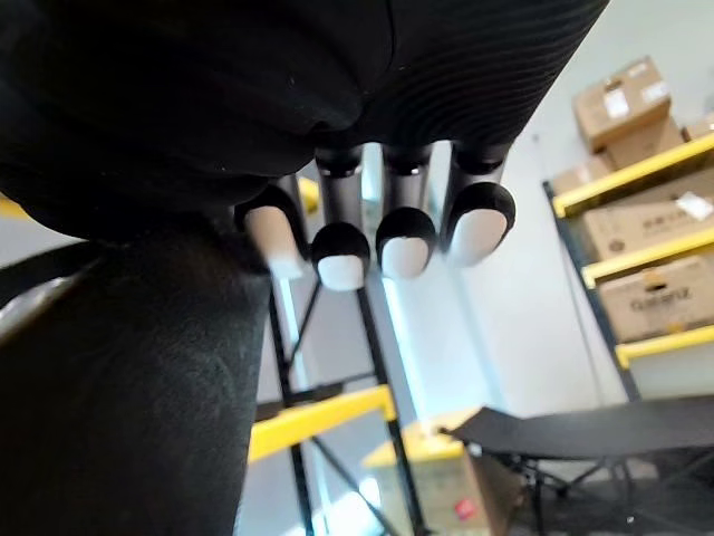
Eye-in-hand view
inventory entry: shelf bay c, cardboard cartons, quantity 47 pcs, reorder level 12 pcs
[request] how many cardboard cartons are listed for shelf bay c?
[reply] the entry lists 47 pcs of cardboard cartons.
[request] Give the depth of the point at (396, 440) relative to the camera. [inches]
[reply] approximately 40.2 inches
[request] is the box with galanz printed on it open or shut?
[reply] looks shut
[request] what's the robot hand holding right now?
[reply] nothing that i can see
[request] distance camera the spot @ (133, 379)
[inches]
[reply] approximately 3.3 inches
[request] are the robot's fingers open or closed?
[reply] open, fingers extended
